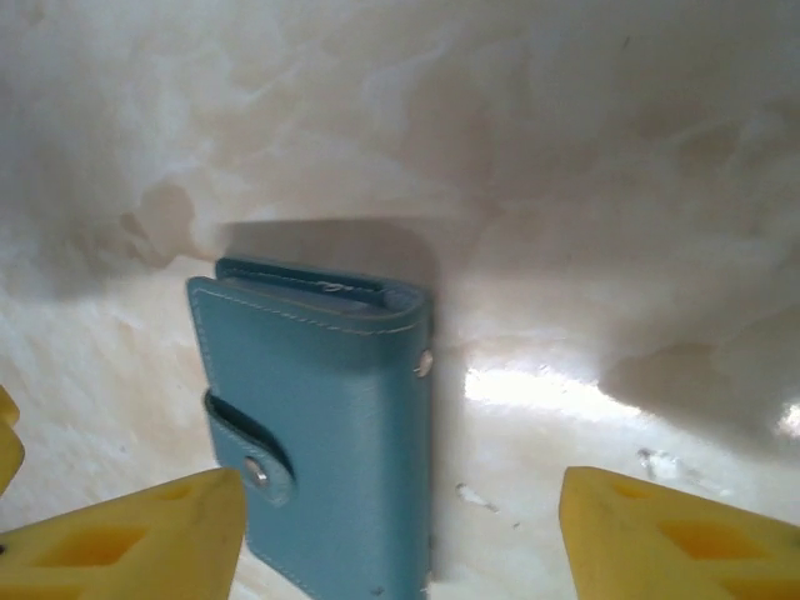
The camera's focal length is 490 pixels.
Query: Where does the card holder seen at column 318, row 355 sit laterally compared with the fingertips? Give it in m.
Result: Left 0.019 meters.
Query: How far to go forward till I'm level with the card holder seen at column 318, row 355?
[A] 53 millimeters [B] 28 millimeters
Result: B
